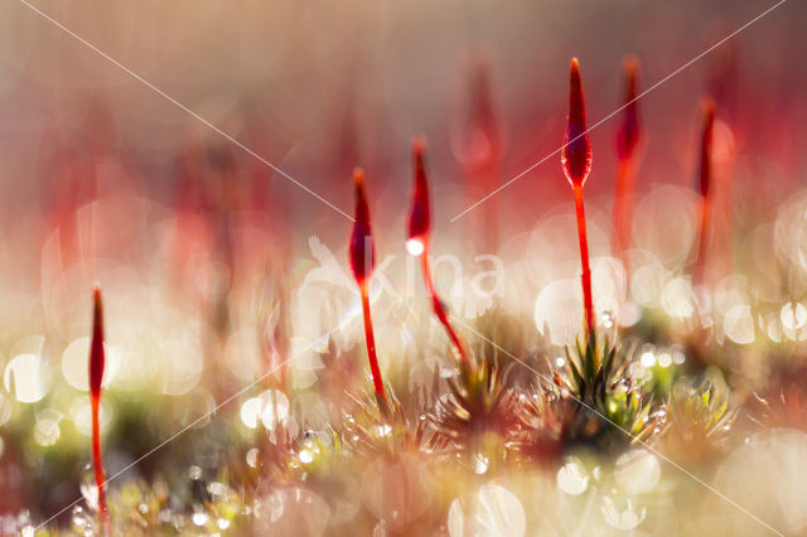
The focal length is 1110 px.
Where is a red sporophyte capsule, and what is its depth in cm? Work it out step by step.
Location: (576, 179)
Opposite edges: (574, 58), (589, 340)
Size in the image = sqrt((589 - 574)**2 + (340 - 58)**2) = 282 px
Physical size ~ 1.8 cm
Distance = focal length * physical size / size in the image = 1110 * 1.8 / 282 = 7.1 cm
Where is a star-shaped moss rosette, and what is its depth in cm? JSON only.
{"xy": [603, 398], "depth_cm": 7.1}
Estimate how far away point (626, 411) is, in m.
0.070
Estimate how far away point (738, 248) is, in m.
0.105
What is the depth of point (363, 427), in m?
0.073
